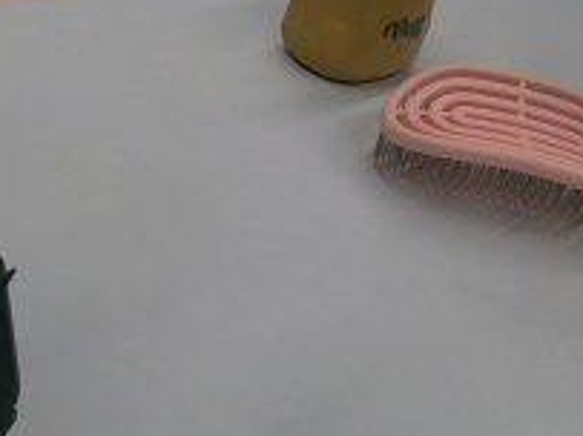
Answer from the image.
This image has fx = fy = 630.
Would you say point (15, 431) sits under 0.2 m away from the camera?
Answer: Yes
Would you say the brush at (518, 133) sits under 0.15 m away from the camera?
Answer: No
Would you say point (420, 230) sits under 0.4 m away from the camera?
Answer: Yes
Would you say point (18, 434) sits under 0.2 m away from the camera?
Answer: Yes
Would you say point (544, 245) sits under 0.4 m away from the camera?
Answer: Yes
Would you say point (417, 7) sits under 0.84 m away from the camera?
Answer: Yes
